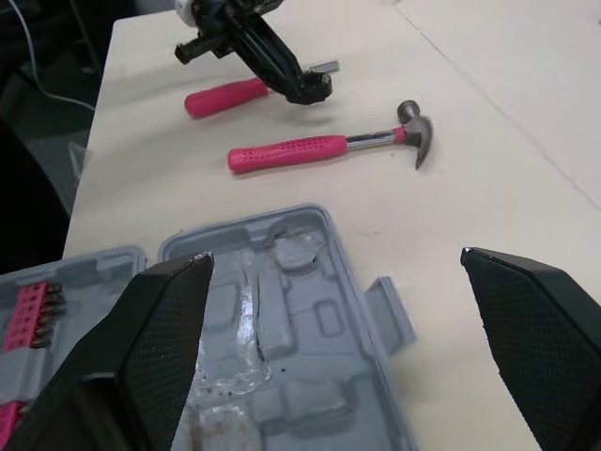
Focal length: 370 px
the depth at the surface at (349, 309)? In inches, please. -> about 9.1in
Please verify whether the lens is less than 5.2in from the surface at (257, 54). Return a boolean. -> false
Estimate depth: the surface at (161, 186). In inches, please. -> about 13.1in
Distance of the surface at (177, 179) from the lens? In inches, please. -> about 13.3in
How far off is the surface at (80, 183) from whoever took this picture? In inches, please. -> about 13.6in
